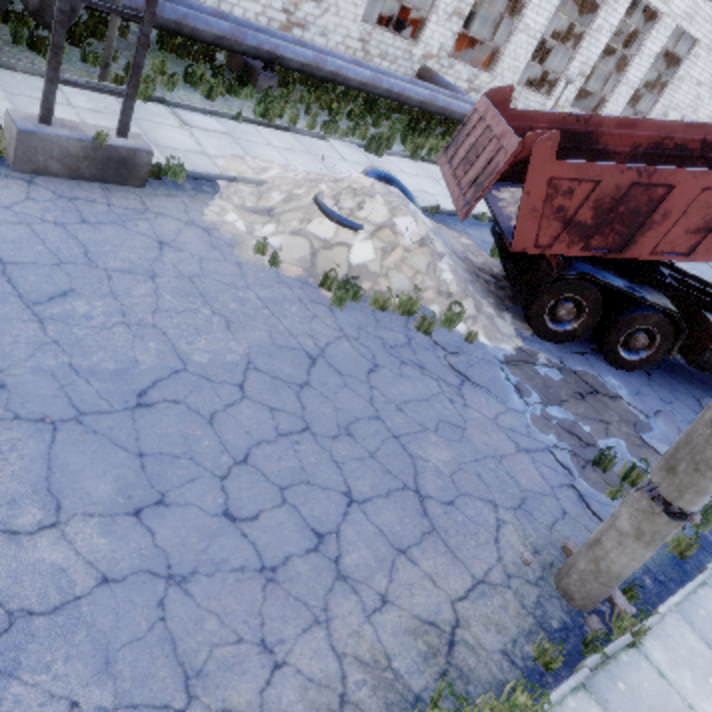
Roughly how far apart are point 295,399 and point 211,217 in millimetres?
3869

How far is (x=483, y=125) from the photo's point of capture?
35.9ft

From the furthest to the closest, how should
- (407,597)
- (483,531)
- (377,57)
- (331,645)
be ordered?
1. (377,57)
2. (483,531)
3. (407,597)
4. (331,645)

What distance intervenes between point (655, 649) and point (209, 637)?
450 cm

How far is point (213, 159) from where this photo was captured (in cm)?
1160

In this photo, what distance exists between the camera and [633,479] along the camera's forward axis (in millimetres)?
8446

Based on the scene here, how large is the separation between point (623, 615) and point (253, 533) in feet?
12.2

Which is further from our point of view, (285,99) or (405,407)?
(285,99)

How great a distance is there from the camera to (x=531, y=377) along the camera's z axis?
9.93 meters

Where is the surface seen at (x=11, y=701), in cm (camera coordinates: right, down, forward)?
(-201, 201, 375)

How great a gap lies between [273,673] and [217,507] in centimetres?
149

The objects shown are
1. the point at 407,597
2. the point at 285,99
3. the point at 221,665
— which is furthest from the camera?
the point at 285,99

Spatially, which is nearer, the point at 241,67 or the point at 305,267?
the point at 305,267

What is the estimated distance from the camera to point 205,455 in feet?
19.3

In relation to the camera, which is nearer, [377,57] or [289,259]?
[289,259]

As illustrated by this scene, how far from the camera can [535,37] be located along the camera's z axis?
26.3 metres

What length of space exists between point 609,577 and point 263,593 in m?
3.31

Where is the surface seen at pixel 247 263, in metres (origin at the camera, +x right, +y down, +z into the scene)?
(-1.52, -1.30, 9.08)

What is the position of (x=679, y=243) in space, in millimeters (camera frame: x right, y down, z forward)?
(5127, -1784, 10029)

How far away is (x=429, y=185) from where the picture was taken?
16.2m

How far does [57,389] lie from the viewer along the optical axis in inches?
228

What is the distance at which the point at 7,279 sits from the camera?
6.72 meters

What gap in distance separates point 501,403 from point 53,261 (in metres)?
5.91
